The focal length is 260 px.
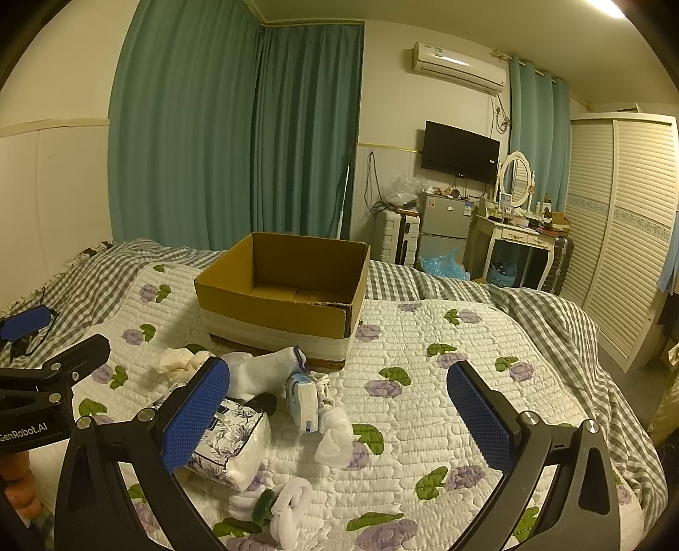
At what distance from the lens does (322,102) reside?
185.5 centimetres

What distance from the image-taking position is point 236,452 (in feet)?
0.576

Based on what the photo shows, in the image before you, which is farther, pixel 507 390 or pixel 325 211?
pixel 325 211

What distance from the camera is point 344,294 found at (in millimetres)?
486

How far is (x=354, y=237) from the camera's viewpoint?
227.7 cm

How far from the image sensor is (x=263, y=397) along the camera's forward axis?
0.947 feet

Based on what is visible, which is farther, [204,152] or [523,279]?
[523,279]

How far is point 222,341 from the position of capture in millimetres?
361

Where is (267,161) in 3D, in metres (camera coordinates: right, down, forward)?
(-0.626, -1.081, 2.053)

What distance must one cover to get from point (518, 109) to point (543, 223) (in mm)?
1118

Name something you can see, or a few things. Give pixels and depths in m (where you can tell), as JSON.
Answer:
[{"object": "open cardboard box", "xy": [282, 293]}, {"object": "cream crumpled cloth", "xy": [178, 360], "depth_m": 0.278}, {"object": "small fridge", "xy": [444, 231], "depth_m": 1.818}, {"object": "small blue-white pack", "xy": [304, 401], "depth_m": 0.230}, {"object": "wardrobe", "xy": [624, 237]}, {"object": "floral tissue pack", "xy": [236, 441], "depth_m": 0.185}]

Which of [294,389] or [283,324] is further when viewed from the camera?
[283,324]

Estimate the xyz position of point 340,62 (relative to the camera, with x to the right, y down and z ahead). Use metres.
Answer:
(0.013, -1.947, 1.681)

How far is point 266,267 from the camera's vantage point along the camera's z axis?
48.6cm

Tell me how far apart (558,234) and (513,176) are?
671 mm

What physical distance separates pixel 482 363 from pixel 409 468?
0.204m

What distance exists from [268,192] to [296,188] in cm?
25.9

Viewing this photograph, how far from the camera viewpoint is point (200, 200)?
54.68 inches
